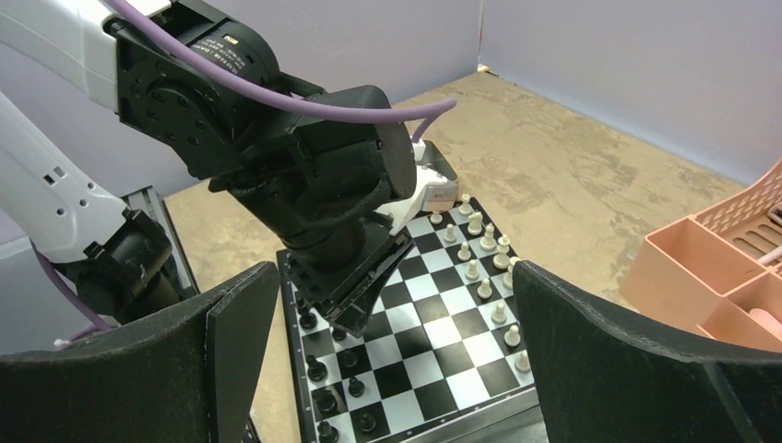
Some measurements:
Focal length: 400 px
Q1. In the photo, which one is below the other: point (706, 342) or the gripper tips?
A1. point (706, 342)

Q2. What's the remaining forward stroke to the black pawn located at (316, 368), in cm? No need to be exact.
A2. roughly 5 centimetres

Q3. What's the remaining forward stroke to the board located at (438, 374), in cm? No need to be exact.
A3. roughly 5 centimetres

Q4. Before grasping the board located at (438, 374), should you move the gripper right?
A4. yes

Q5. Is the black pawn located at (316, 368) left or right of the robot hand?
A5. left

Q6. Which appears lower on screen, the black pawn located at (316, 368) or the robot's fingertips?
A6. the black pawn located at (316, 368)

